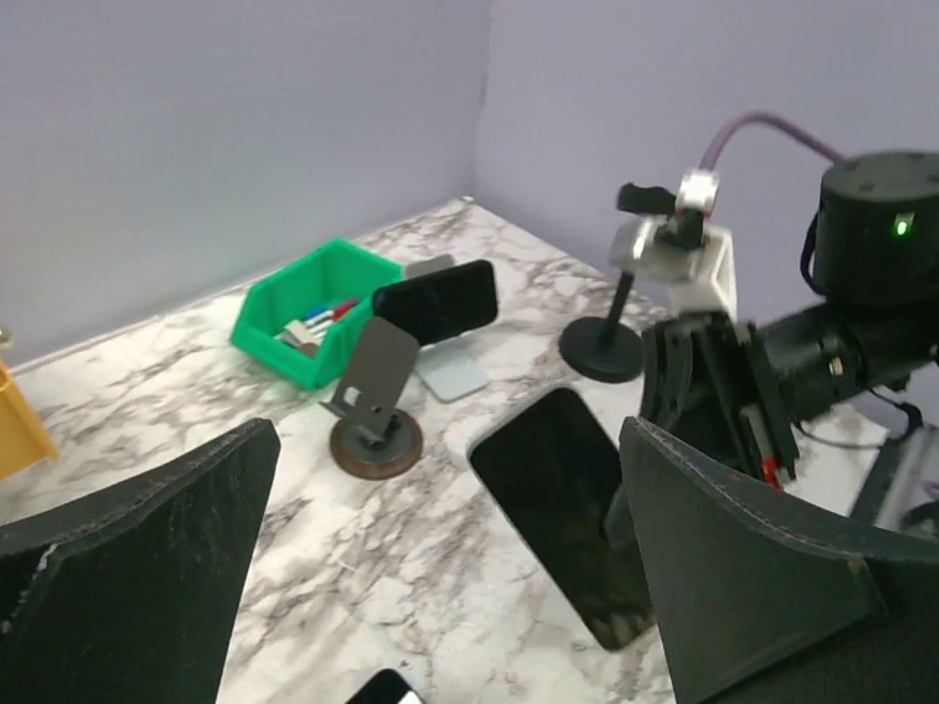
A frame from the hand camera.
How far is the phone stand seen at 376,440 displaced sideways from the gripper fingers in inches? left 3.2 in
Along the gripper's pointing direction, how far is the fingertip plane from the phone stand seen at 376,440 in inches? around 7.6 in
